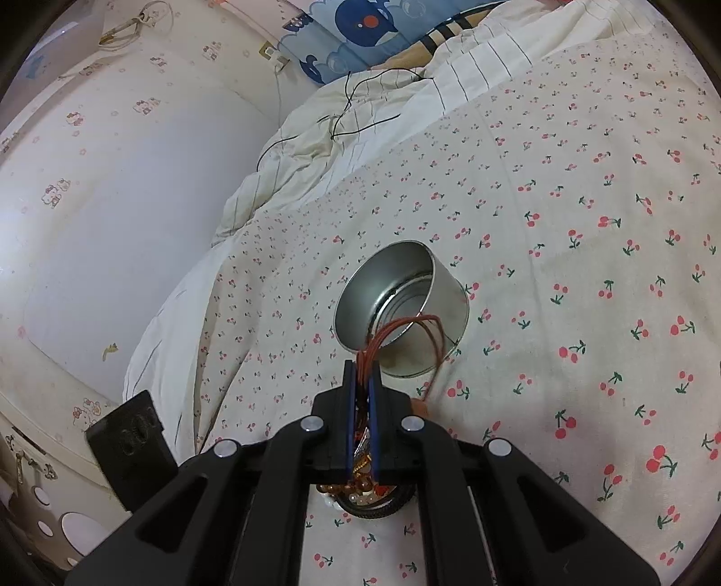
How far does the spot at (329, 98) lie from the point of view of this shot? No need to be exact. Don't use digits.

eighty-two centimetres

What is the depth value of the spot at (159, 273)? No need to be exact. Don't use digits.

seventy-two centimetres

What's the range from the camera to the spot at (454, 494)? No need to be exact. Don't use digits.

five centimetres

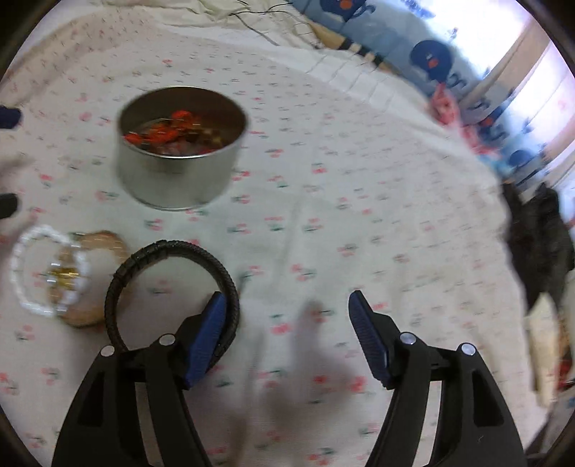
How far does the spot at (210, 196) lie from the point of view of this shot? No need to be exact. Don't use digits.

fifteen centimetres

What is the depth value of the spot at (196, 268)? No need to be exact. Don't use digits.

twelve centimetres

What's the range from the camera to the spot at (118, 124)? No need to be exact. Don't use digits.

nine centimetres

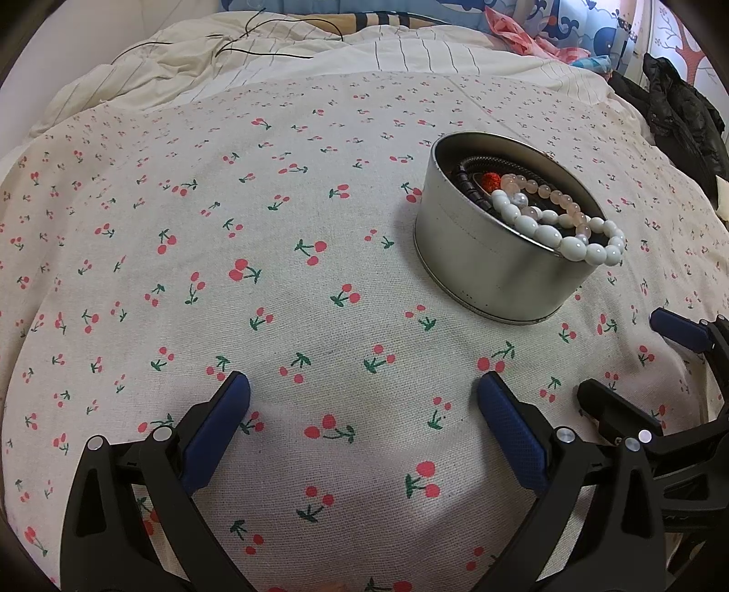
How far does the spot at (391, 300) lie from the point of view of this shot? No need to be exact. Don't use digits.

twelve centimetres

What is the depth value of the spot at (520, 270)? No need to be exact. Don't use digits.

nine centimetres

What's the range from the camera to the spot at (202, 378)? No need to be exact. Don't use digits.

ten centimetres

